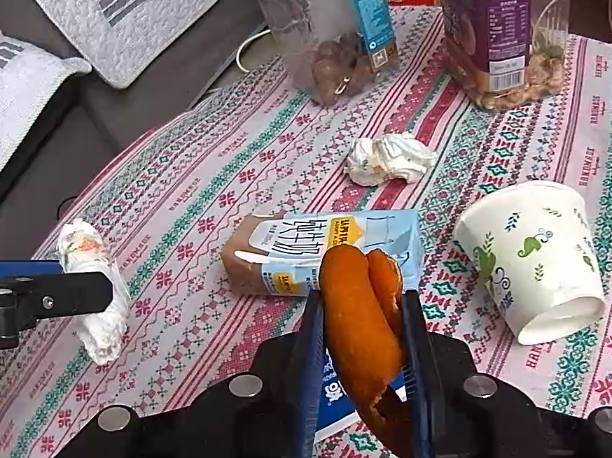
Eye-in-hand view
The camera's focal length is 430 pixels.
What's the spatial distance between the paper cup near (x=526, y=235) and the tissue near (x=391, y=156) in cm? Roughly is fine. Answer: roughly 12 cm
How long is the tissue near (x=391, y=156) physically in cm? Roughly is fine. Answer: It's 7 cm long.
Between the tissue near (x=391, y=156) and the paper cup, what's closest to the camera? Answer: The nearer one is the paper cup.
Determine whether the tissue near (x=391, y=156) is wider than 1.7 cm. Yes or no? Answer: yes
